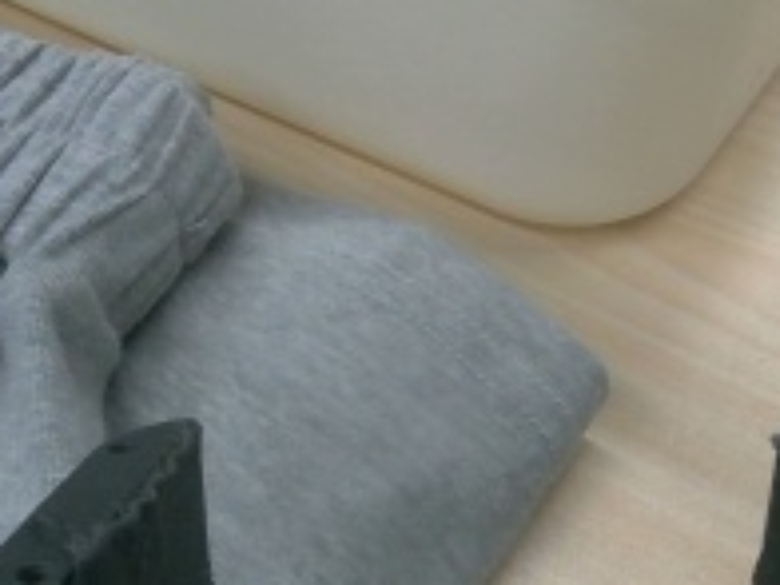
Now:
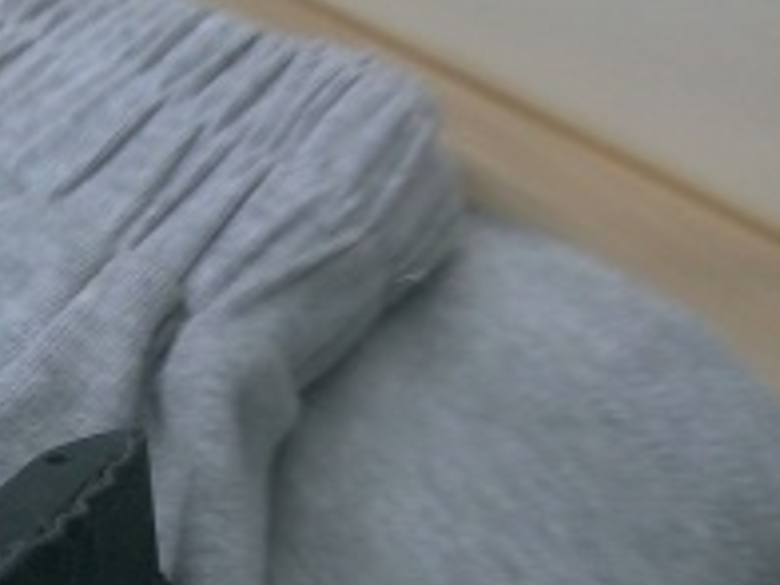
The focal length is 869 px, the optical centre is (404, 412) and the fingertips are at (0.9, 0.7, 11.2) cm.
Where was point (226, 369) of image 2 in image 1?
[44, 293]
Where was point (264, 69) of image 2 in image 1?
[50, 72]
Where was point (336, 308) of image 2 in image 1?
[135, 250]
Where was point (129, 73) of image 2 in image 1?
out of view
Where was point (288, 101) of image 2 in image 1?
[73, 94]
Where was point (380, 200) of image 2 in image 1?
[160, 161]
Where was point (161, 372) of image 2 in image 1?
out of view
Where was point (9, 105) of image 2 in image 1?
out of view
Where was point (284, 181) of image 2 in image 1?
[77, 153]
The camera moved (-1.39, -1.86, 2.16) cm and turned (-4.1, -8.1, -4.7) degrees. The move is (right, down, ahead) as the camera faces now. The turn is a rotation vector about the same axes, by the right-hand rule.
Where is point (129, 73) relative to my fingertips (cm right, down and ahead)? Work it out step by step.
Match in image 1: out of view, so can't triangulate
Depth ≈ 13.4 cm
Right of the camera = (x - centre x) · depth / focal length = (129 - 404) · 13.4 / 869 = -4.2 cm
Down from the camera = (y - centre y) · depth / focal length = (73 - 412) · 13.4 / 869 = -5.2 cm
From the fingertips = (right, down, depth) - fingertips = (-4.2, -5.2, 13.4) - (0.9, 0.7, 11.2) = (-5.1, -5.9, 2.2) cm
Between the fingers? no
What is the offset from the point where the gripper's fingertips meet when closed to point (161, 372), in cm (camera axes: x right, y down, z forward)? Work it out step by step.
Match in image 1: out of view, so can't triangulate
Depth ≈ 9.7 cm
Right of the camera = (x - centre x) · depth / focal length = (161 - 404) · 9.7 / 869 = -2.7 cm
Down from the camera = (y - centre y) · depth / focal length = (372 - 412) · 9.7 / 869 = -0.4 cm
From the fingertips = (right, down, depth) - fingertips = (-2.7, -0.4, 9.7) - (0.9, 0.7, 11.2) = (-3.6, -1.1, -1.5) cm
Between the fingers? maybe
